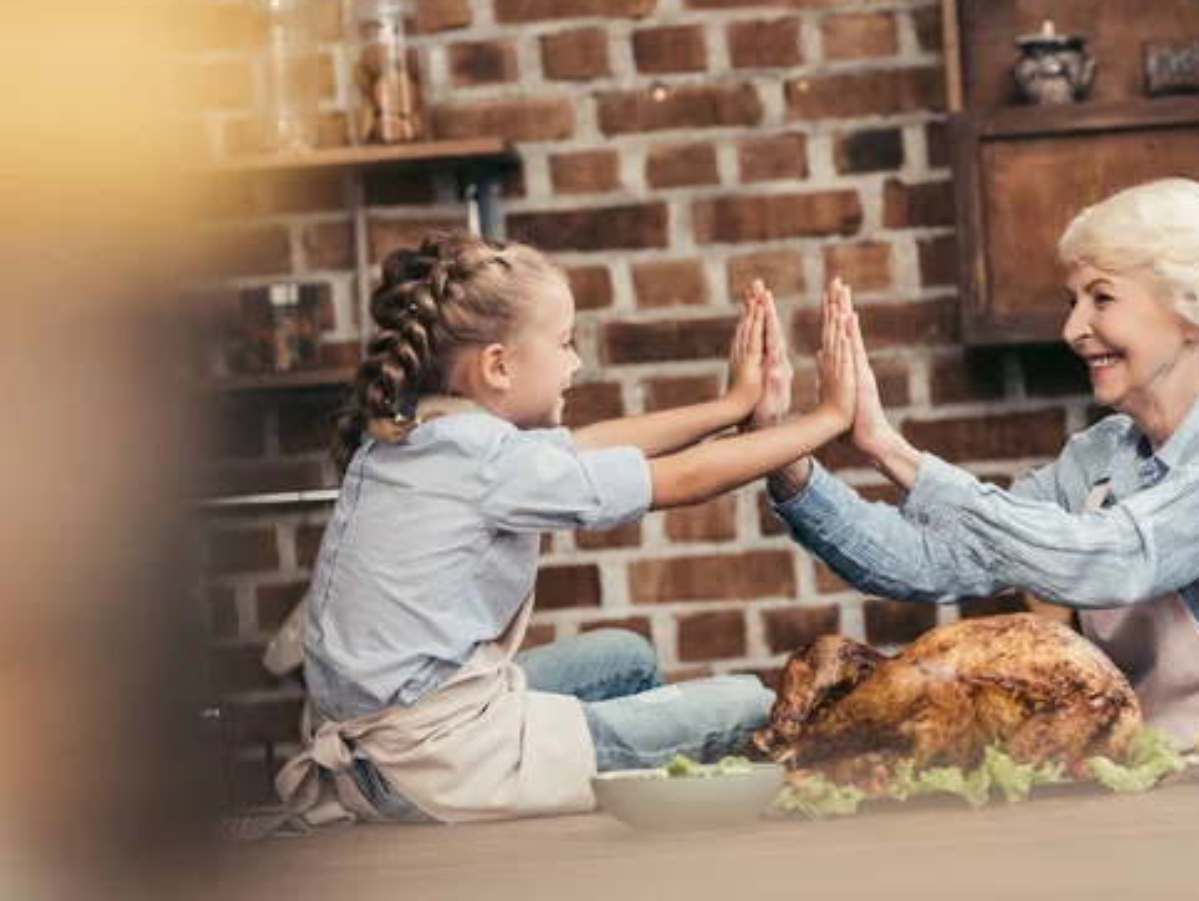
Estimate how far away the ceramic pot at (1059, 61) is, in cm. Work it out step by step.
Opposite edges: (1012, 67), (1097, 67)
True size: about 10.9 cm
Size in the image = 1097 - 1012 = 85 px
Focal length: about 3520 px
Distance = focal length * true size / size in the image = 3520 * 10.9 / 85 = 451.4 cm
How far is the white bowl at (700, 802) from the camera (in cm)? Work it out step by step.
Opposite edges: (595, 796), (784, 784)
True size: about 13.6 cm
Size in the image = sqrt((784 - 595)^2 + (796 - 784)^2) = 189 px
Distance = focal length * true size / size in the image = 3520 * 13.6 / 189 = 253.3 cm
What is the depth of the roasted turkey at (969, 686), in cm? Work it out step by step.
Opposite edges: (748, 740), (1141, 713)
True size: about 32.4 cm
Size in the image = sqrt((1141 - 748)^2 + (740 - 713)^2) = 394 px
Distance = focal length * true size / size in the image = 3520 * 32.4 / 394 = 289.5 cm
